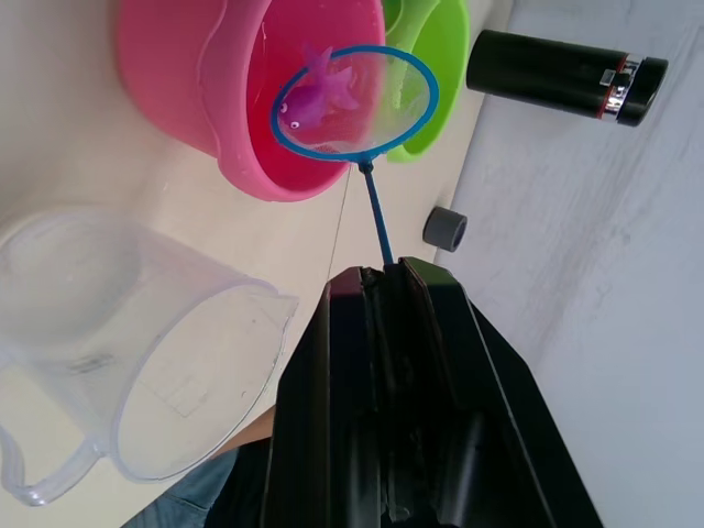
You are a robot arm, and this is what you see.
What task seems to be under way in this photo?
A gripper is using a small net to move a toy fish at a container.
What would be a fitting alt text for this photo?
A wrist-camera view of a black gripper holding a blue-rimmed net with a toy fish, near colorful containers and a clear pitcher.
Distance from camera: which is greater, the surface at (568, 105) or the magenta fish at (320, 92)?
the surface at (568, 105)
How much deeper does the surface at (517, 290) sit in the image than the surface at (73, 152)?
about 55.9 cm
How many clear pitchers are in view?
Just one
